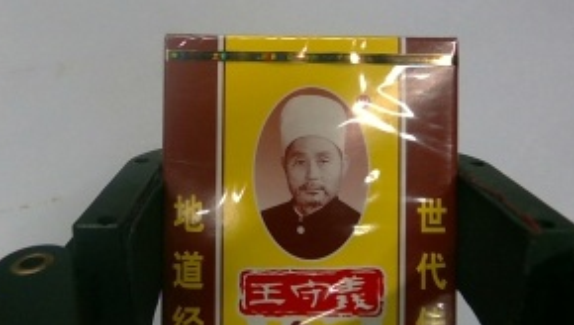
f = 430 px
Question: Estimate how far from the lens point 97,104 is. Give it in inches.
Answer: 8.0in

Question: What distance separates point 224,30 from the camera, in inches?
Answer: 8.6in

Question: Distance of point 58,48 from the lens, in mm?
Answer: 214mm

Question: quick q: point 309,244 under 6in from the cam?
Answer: yes

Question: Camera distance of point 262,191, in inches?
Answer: 3.0in

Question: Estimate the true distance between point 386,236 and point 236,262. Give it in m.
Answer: 0.027m

